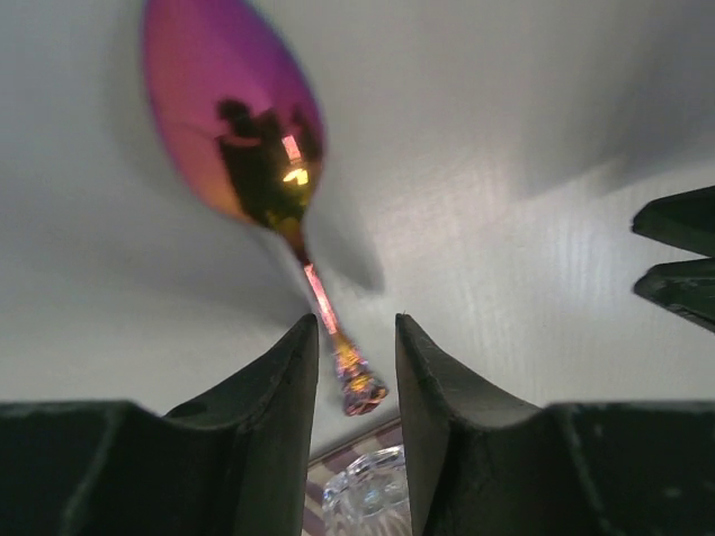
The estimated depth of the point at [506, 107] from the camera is 0.125 m.
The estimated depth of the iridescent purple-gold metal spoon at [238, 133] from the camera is 0.094 m.
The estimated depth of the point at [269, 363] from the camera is 0.099 m.
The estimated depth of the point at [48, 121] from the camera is 0.091 m.
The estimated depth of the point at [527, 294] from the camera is 0.181 m.
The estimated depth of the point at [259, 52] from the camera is 0.089 m.
